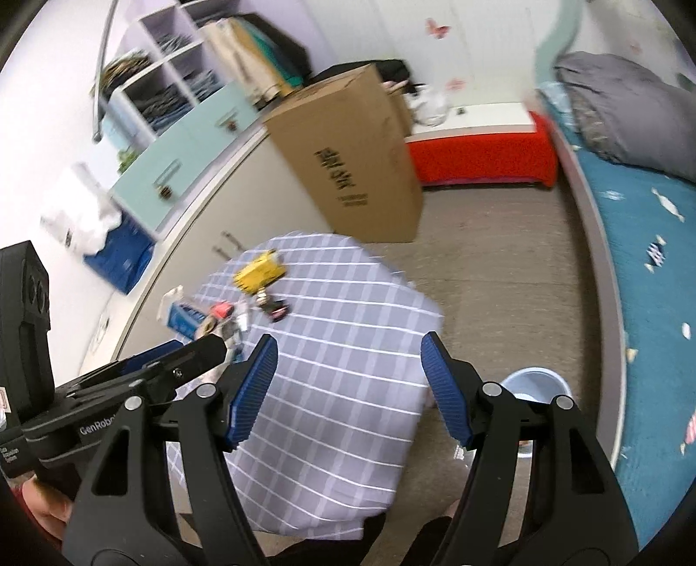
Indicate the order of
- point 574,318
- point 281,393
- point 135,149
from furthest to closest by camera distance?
point 574,318 → point 135,149 → point 281,393

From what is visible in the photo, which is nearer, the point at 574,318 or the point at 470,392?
the point at 470,392

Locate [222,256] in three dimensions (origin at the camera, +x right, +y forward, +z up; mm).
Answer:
(-473, 919, 45)

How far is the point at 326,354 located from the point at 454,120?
1327mm

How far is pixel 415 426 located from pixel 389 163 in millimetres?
982

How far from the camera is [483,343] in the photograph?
2.940 ft

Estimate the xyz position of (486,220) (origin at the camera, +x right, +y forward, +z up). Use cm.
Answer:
(68.3, 121.5, 24.0)

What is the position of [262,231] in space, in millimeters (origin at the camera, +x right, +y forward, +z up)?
(-370, 1083, 155)

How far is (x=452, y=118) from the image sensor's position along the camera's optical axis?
1.191 meters

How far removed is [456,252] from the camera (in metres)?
1.192

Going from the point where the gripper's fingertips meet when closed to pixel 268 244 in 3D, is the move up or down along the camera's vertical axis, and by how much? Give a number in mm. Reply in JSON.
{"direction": "up", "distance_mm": 90}

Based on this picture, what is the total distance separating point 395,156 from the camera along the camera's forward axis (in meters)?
1.091

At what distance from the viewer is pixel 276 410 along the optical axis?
32.8 centimetres

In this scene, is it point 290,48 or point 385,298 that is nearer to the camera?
point 385,298

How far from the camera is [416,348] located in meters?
0.303

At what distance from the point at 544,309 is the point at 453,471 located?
695mm

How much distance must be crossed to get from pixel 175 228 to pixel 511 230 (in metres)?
1.444

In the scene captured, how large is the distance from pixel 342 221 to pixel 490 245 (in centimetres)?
75.6

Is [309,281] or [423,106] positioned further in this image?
[423,106]

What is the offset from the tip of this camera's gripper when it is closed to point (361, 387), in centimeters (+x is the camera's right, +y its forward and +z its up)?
(1.2, 17.4, -10.8)

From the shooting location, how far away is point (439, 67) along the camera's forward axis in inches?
43.48

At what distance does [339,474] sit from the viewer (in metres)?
0.242

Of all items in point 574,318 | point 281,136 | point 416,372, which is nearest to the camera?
point 416,372

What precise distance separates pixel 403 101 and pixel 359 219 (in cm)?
66.0

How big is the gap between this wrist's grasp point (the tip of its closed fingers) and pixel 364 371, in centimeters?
20.8

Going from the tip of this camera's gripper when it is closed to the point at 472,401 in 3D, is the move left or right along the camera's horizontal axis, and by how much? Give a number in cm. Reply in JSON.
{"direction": "right", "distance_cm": 3.8}

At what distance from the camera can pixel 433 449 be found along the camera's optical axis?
744 mm
